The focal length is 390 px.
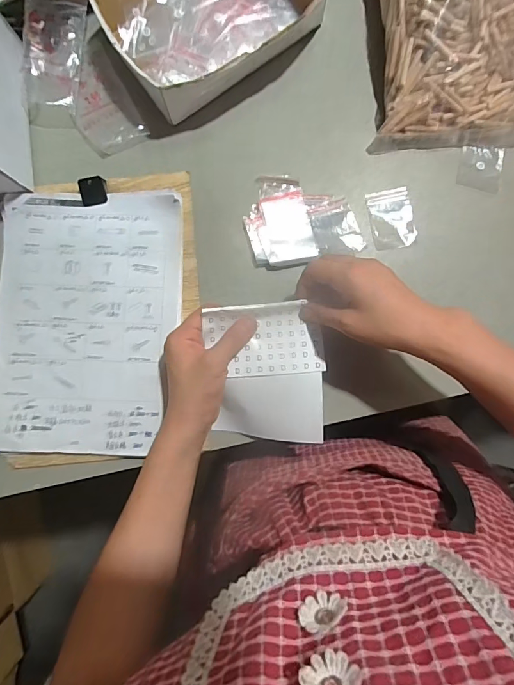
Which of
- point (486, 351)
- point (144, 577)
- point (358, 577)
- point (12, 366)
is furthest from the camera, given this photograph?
point (12, 366)

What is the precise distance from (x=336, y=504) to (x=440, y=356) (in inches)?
5.81

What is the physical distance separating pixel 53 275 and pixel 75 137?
174 millimetres

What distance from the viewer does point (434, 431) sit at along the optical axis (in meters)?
0.51

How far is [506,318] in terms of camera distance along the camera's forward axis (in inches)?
17.85

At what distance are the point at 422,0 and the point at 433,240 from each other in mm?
257

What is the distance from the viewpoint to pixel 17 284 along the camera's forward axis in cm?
44.5

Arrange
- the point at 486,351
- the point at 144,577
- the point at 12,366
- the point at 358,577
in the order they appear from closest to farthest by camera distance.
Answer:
the point at 358,577 < the point at 486,351 < the point at 144,577 < the point at 12,366

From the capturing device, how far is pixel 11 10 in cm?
42.8

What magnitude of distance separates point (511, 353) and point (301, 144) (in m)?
0.32

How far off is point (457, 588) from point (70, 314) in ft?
1.36

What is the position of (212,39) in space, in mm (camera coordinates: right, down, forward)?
(-54, -368, 439)

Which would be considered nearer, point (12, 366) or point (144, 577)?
point (144, 577)

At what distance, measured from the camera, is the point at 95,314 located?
441 mm

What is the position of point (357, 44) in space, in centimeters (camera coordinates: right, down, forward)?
(12.7, -37.8, 46.0)

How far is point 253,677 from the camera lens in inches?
8.23

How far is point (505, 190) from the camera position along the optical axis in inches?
17.95

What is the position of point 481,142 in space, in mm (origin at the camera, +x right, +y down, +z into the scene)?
(269, -241, 452)

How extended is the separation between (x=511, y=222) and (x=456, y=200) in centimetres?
6.9

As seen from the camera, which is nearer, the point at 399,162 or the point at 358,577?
the point at 358,577

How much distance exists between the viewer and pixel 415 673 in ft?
0.63

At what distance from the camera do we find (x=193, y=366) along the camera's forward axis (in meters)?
0.38
